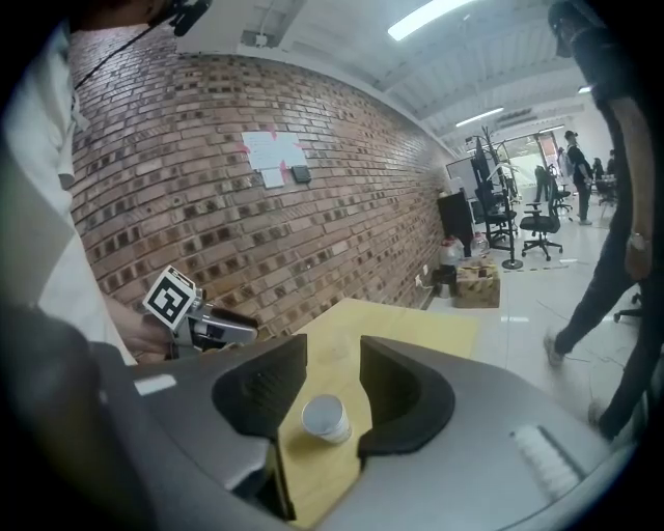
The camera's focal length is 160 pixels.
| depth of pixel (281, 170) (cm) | 65.9 |
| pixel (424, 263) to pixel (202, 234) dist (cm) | 177.2 |
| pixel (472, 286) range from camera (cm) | 110.2 |
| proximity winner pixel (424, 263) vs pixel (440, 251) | pixel (424, 263) |
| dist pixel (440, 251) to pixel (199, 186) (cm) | 226.1 |
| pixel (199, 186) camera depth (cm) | 45.6 |
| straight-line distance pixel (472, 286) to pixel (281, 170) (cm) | 167.0 |
